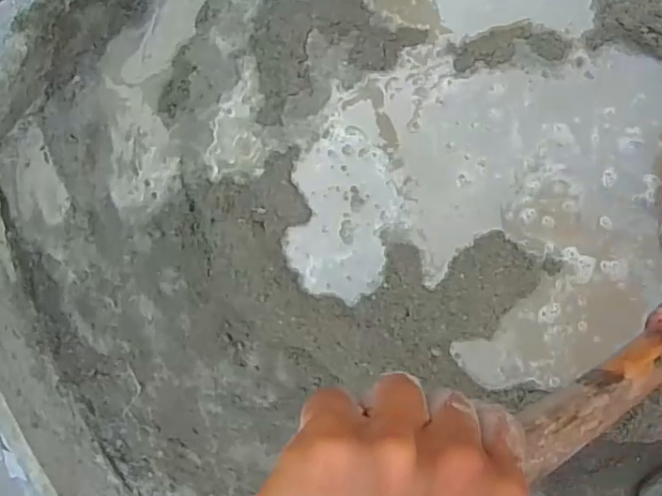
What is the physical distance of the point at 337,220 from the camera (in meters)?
0.869

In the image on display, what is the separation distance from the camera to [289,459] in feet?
0.535

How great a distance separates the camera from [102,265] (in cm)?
123.5

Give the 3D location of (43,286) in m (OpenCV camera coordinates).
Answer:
(-0.705, 0.098, 1.283)

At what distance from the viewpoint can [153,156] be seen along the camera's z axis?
1.154 metres

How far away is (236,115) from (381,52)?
26.1cm

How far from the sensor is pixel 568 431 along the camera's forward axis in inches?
9.63

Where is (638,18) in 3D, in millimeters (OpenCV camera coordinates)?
(411, -317, 664)

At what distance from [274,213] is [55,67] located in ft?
2.330

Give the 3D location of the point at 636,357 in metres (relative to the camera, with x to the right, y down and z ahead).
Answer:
(0.178, 0.068, 0.305)

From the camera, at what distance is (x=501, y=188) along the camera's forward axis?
30.81 inches

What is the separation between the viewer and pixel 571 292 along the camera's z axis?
30.28 inches

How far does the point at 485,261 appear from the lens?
79.8 cm

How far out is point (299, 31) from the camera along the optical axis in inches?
33.19
